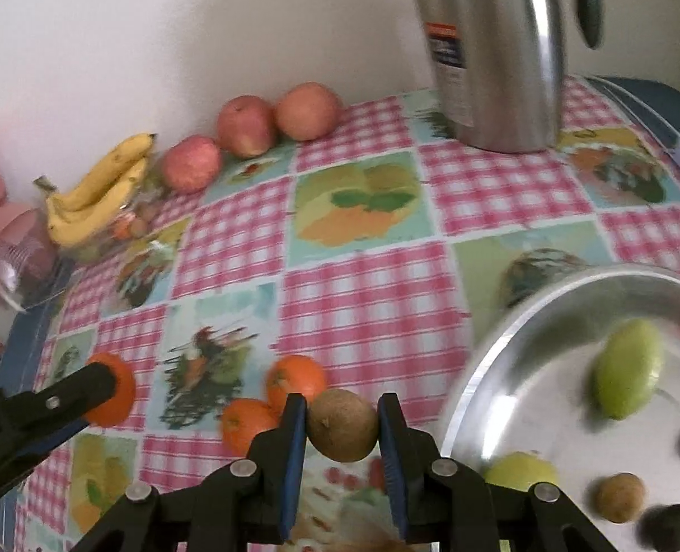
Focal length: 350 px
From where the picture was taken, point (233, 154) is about 39.8 centimeters away.
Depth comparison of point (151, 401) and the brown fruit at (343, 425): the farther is point (151, 401).
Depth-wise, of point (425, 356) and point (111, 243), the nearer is point (425, 356).
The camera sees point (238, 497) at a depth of 6.3 centimeters.
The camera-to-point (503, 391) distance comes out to 15.4 centimeters.
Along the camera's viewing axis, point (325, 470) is 17.1 centimeters out.
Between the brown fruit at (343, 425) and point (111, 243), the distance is 45.2 centimeters.
